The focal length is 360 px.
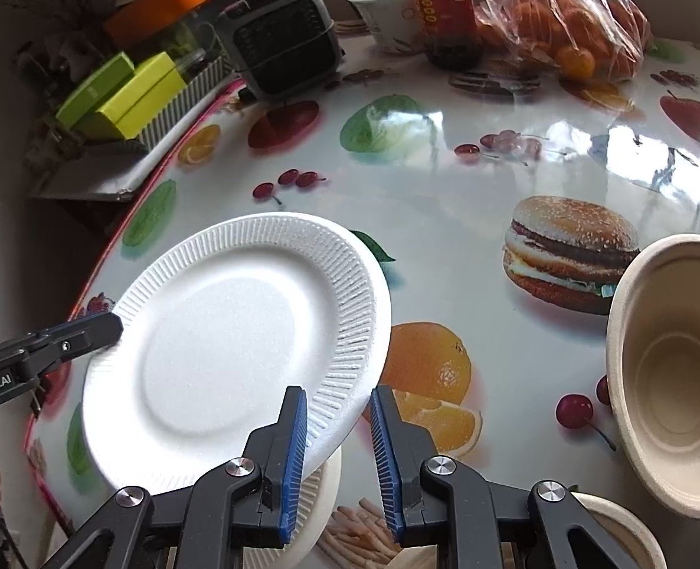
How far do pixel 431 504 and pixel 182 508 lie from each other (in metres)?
0.06

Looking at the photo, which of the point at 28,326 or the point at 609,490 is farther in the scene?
the point at 28,326

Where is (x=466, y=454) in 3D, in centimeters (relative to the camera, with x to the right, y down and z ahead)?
(5.8, 8.2, 15.7)

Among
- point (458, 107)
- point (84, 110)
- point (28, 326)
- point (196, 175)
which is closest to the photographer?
point (458, 107)

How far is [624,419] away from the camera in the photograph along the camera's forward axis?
99mm

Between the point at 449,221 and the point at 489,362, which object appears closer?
the point at 489,362

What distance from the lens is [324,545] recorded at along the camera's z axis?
0.498 feet

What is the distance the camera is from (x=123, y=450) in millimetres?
139

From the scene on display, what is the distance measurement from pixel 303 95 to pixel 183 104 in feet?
0.81

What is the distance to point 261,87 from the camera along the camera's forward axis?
1.178 feet

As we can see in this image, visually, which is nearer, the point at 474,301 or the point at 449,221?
the point at 474,301

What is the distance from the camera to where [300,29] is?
1.029ft

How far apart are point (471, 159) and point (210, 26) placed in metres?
0.59

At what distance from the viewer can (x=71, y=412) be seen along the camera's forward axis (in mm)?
258

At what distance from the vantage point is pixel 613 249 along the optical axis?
181 millimetres

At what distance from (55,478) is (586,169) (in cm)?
53.3

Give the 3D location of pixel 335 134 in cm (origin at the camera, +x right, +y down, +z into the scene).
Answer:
(-1.2, -13.9, 31.5)

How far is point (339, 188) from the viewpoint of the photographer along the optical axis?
0.28 metres

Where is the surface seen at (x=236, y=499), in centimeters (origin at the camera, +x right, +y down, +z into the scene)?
(-2.5, 4.7, 6.7)

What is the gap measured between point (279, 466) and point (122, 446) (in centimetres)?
12.0

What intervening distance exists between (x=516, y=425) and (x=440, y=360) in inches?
2.11

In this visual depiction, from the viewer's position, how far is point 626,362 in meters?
0.13

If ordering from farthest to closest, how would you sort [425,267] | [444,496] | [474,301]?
[425,267]
[474,301]
[444,496]
